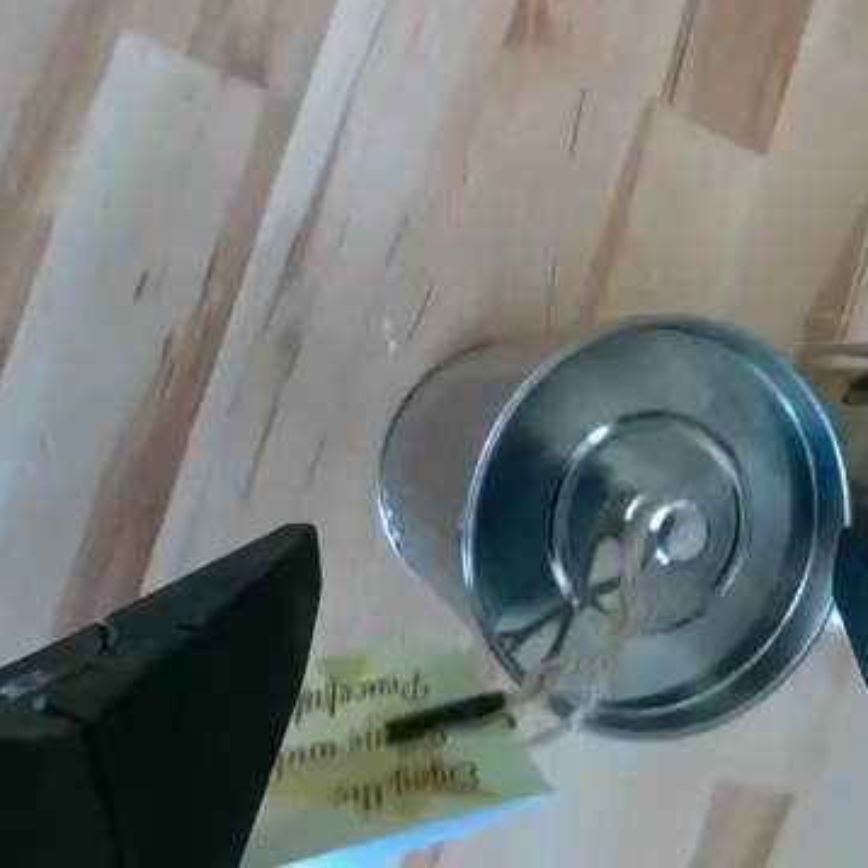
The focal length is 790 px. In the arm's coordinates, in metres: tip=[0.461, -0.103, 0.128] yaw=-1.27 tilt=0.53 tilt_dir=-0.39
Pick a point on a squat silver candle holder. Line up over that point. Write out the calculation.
Squat silver candle holder: pixel (619, 546)
Spot straight below the gripper: (514, 558)
Gap right in the image ≈ 0.020 m
Gap up in the image ≈ 0.001 m
Image right, in the arm's axes = (cos(yaw), sin(yaw)) = (cos(-1.27), sin(-1.27)) = (0.296, -0.955)
Image up, in the arm's axes = (-sin(yaw), cos(yaw)) = (0.955, 0.296)
Move = gap right × image right + gap up × image up = 0.020 × (0.296, -0.955) + 0.001 × (0.955, 0.296) = (0.007, -0.019) m
Target = tip + move = (0.461, -0.103) + (0.007, -0.019) = (0.468, -0.122) m
Length of the move = √(0.007² + (-0.019)²) = 0.02025 m
Already lined up (within 0.02 m)? 0.02025 ≥ 0.02, so no
